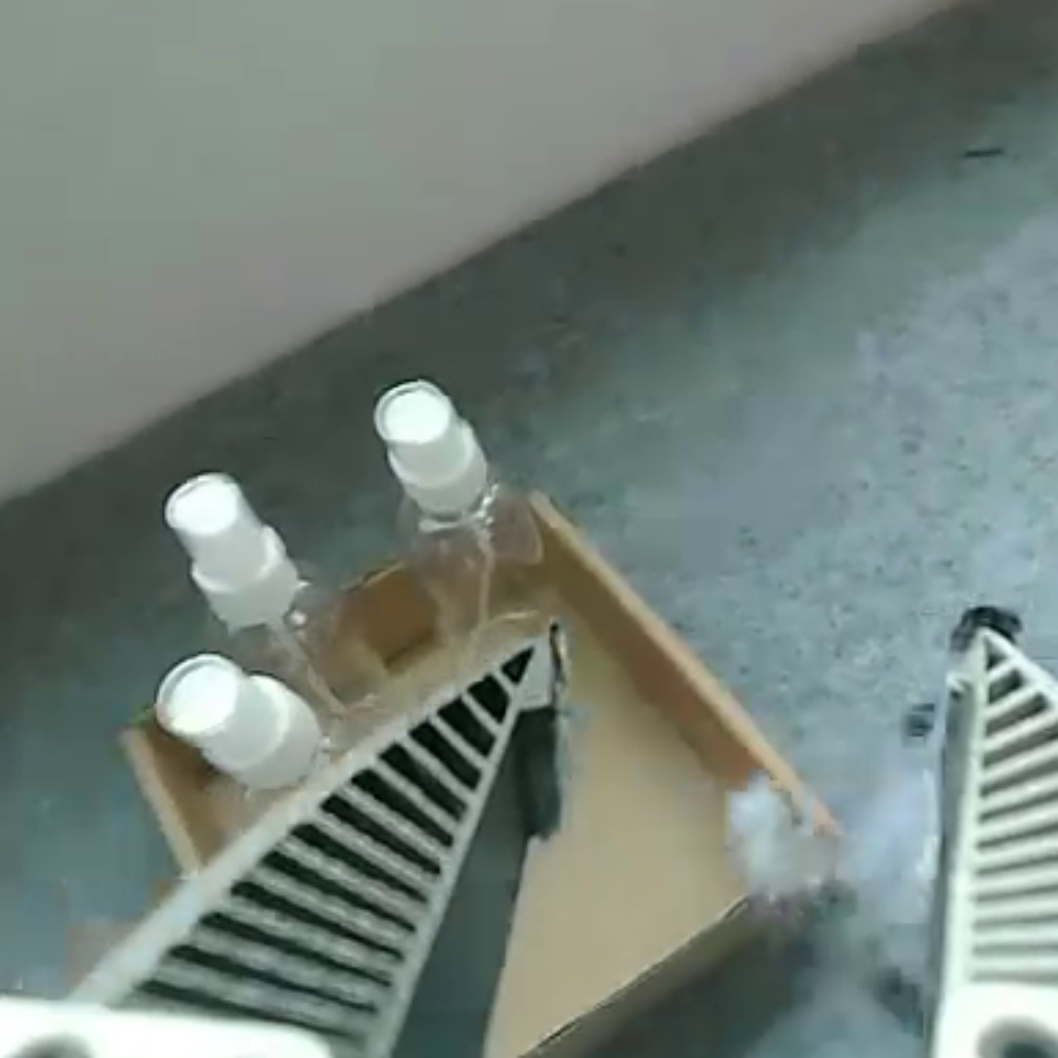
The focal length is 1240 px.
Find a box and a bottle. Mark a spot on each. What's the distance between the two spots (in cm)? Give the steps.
Box: at (633, 897), depth ≈ 36.6 cm
Bottle: at (468, 526), depth ≈ 34.4 cm
Difference across the image ≈ 11.9 cm
Depth difference = 36.6 - 34.4 = 2.2 cm
Total distance = √(difference across the image² + depth difference²) = √(11.9² + 2.2²) = 12.1 cm
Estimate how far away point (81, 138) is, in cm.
43.4
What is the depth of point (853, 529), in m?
0.441
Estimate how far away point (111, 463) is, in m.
0.511
